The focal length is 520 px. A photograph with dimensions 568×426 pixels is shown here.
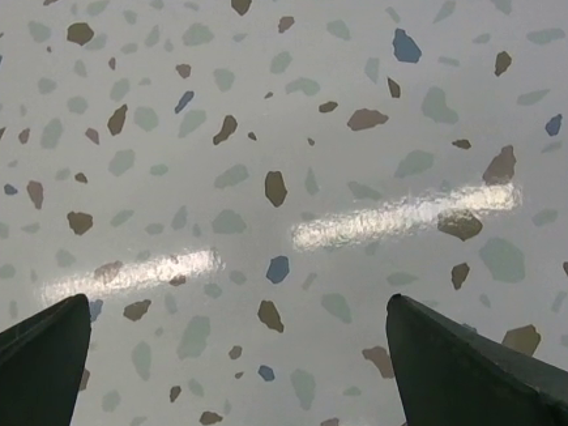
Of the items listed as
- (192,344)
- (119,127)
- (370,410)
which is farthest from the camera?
(119,127)

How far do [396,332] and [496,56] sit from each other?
19.3 cm

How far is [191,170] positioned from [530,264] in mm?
188

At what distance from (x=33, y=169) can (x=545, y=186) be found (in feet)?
0.992

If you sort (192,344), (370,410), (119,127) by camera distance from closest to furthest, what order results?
1. (370,410)
2. (192,344)
3. (119,127)

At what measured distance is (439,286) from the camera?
0.867 ft

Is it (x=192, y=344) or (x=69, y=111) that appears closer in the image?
(x=192, y=344)

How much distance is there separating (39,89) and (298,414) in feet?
0.878

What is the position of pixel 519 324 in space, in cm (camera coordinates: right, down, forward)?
(11.3, 5.4, 25.3)

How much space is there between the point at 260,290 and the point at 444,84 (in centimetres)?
14.7

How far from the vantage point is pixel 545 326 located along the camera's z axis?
0.824 ft

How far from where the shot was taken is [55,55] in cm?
34.1

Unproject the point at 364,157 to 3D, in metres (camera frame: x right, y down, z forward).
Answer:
(0.043, -0.029, 0.284)

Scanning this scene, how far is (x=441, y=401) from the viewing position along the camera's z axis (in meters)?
0.109

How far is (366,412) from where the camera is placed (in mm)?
261

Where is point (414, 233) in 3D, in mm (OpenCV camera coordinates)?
(67, 11, 271)

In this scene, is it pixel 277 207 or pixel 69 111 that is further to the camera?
pixel 69 111

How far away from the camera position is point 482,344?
0.105 m

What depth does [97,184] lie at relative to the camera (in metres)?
0.318

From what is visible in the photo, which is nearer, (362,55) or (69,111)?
(362,55)

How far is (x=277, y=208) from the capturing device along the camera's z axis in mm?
290

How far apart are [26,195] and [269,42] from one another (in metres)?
0.185

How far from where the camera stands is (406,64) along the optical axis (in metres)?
0.287
